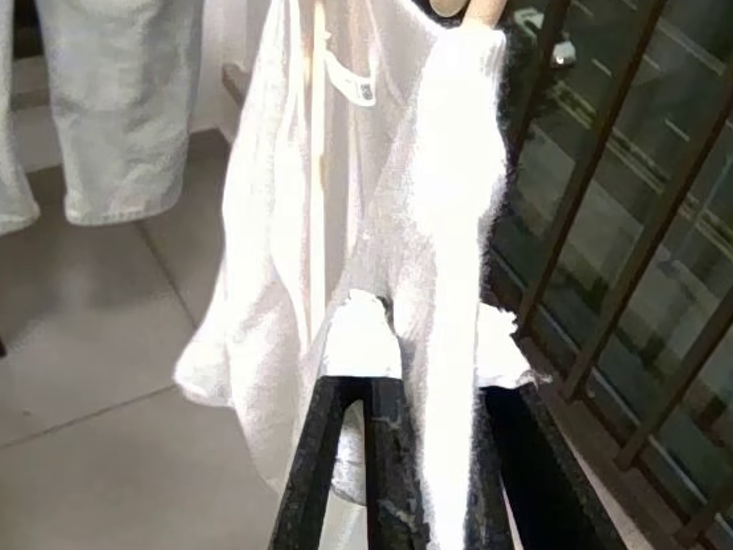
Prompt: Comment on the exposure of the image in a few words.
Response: Overexposed on the central white fabric

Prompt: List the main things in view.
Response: Hanging clothes, black gripper, tiled floor, dark railing, road below

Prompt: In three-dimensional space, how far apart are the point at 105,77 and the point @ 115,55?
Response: About 3.4 cm, straight-line.

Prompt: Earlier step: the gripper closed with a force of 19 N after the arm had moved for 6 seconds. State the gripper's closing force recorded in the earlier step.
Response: The gripper closed with a force of 19 N.

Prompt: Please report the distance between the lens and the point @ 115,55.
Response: The camera is 106.4 cm from the point @ 115,55.

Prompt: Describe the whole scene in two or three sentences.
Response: Light-coloured clothes hang above a grey tiled floor, with a white garment in the centre. Black gripper fingers with white tips reach in from the bottom edge. On the right, dark railing bars overlook a road far below.

